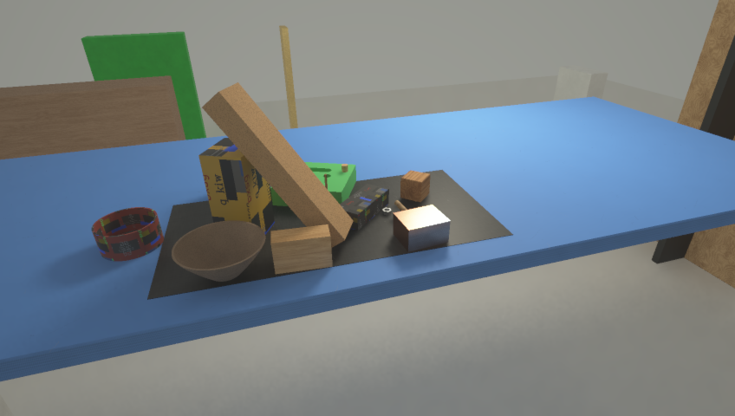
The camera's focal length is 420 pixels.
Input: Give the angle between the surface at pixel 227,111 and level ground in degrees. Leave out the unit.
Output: 89
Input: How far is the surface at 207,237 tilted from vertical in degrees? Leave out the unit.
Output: 37
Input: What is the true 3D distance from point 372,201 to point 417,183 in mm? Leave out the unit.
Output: 90
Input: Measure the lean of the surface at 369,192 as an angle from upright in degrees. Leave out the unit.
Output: 90
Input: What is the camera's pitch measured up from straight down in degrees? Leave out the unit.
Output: 61
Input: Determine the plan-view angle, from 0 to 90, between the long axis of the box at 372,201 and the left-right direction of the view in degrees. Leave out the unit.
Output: 60
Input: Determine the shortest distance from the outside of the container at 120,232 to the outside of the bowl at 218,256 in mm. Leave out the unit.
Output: 72
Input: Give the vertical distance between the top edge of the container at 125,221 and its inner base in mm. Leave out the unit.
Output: 36
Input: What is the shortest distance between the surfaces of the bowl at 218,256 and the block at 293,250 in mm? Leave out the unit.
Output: 7
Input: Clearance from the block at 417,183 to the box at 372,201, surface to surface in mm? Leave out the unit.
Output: 29
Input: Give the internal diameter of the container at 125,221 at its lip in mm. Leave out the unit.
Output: 78
